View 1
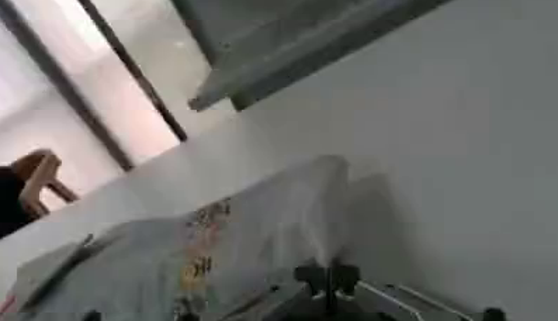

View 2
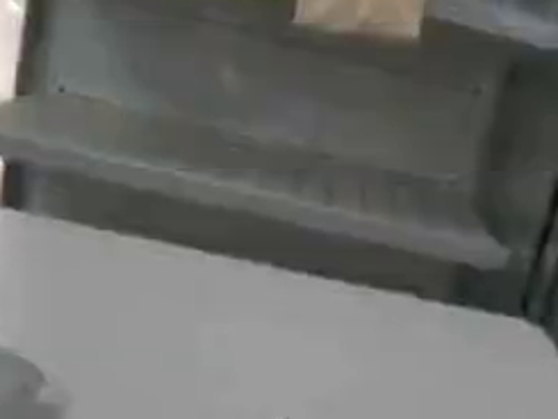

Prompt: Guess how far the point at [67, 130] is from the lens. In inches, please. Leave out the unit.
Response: 52.3

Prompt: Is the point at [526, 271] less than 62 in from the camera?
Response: yes

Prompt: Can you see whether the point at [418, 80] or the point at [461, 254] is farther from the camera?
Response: point at [418, 80]

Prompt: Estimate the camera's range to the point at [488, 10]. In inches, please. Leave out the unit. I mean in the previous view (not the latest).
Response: 18.0

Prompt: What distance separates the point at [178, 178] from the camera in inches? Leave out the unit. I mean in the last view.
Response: 48.1

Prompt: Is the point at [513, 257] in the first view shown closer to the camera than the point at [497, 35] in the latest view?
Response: yes

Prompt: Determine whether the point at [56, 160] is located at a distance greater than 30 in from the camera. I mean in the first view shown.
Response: yes

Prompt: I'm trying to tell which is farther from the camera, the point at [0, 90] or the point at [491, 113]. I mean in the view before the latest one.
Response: point at [0, 90]

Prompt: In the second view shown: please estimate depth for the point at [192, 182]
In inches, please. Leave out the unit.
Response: 48.1

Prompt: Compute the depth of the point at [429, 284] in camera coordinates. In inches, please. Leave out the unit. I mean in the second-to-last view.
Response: 8.4

